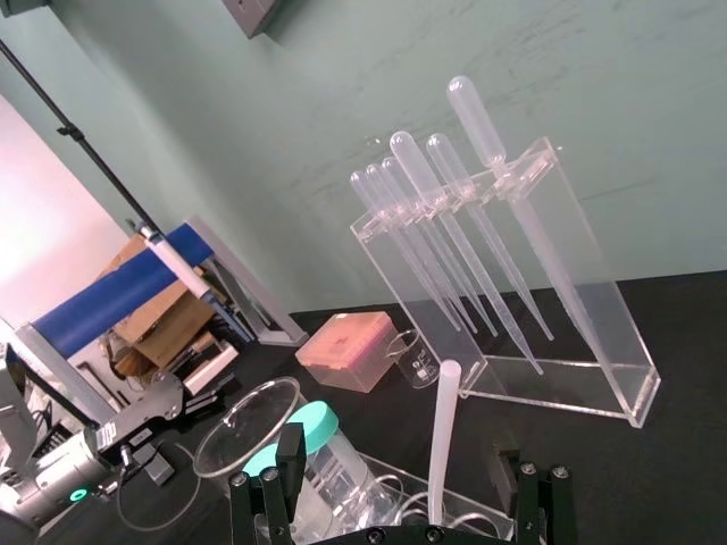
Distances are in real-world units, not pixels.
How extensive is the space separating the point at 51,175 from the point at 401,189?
2656mm

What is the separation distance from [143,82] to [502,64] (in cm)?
110.8

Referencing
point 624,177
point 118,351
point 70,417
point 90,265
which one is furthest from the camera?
point 90,265

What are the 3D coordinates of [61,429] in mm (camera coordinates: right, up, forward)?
(-871, -428, 1261)

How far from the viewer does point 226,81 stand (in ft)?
3.415

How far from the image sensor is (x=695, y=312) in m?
0.333

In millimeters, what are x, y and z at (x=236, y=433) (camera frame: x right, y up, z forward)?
(-108, -126, 367)

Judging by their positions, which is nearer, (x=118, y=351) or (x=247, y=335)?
(x=247, y=335)

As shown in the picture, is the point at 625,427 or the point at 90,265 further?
the point at 90,265

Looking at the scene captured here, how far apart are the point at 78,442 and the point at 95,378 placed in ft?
7.603

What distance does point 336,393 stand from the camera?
54.8cm

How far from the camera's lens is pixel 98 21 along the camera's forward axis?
4.040 feet

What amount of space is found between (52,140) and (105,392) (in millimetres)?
1315

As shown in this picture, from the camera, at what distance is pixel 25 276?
2258mm

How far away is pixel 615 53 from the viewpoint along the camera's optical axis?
1.741 ft

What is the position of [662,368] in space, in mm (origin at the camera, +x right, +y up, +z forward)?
(207, -62, 311)

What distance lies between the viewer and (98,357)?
2445 mm

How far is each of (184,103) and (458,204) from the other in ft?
3.916

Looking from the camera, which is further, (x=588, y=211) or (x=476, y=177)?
(x=588, y=211)

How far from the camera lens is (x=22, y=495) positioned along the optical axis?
41.4 cm

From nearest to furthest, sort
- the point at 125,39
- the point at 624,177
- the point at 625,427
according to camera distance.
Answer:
the point at 625,427 < the point at 624,177 < the point at 125,39

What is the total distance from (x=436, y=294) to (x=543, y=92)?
40.7 cm

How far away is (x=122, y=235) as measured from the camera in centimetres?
251.7
